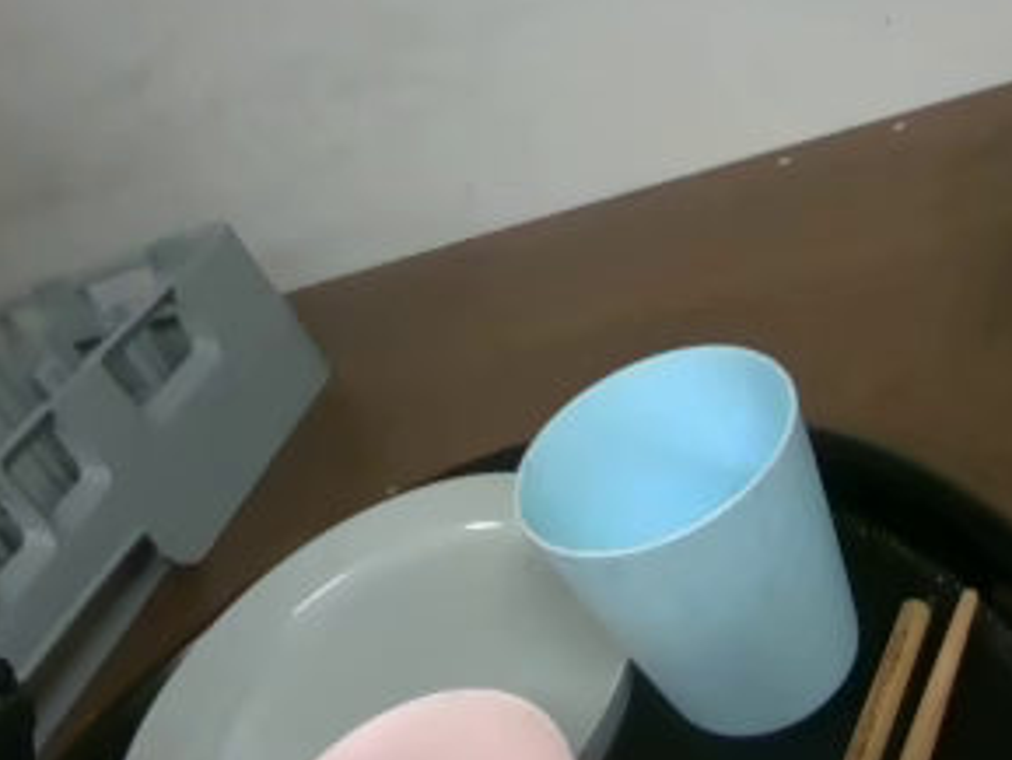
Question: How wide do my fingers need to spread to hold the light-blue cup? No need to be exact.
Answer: 7 cm

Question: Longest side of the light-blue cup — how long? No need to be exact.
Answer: 10 cm

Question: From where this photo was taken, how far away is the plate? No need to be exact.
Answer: 41 cm

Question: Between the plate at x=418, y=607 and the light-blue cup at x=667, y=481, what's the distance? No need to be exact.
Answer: 13 cm

